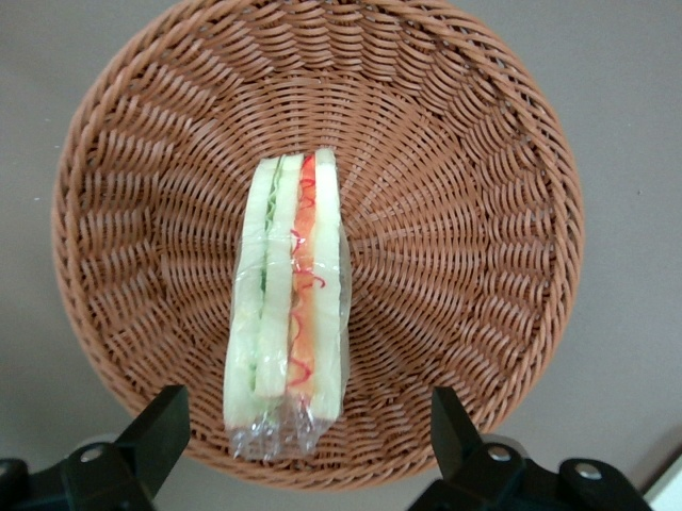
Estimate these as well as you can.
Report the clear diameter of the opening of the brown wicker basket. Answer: 28 centimetres
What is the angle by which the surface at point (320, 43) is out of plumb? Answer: 26°
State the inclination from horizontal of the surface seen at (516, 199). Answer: 61°
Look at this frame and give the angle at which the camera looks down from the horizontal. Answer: 80°
